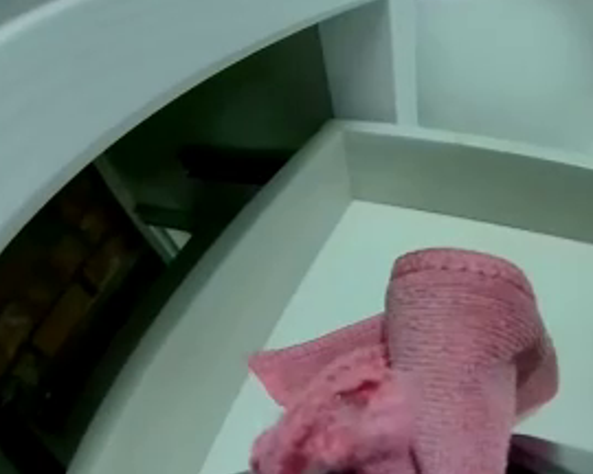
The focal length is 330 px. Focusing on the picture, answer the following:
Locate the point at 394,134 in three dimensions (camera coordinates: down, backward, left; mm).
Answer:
(-67, -205, -59)

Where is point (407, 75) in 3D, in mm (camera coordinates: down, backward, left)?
(-115, -213, -70)

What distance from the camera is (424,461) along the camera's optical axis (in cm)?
5.5

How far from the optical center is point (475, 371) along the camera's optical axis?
0.060 m

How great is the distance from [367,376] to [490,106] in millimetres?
543

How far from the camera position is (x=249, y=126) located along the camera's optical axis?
29.5 cm

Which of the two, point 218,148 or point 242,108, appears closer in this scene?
point 242,108

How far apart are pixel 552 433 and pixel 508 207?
0.142 meters

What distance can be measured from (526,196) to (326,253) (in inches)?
5.44

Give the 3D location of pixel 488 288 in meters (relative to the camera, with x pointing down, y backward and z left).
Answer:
(0.012, -0.067, -0.043)

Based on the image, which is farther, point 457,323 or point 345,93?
point 345,93

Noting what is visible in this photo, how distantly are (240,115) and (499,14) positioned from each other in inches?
15.18

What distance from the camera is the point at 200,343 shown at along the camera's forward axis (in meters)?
0.155

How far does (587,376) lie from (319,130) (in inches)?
9.04

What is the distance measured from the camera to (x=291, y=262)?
20.5 centimetres

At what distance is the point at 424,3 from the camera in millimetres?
398

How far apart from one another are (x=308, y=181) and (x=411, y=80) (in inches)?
4.35

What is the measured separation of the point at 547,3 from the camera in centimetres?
32.6

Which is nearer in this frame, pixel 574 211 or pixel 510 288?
pixel 510 288

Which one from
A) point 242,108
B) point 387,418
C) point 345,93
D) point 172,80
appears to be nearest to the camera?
point 387,418

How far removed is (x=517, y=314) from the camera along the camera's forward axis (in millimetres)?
64

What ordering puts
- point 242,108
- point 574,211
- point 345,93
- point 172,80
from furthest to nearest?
point 242,108 > point 345,93 > point 574,211 > point 172,80

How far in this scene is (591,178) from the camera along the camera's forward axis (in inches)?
5.48
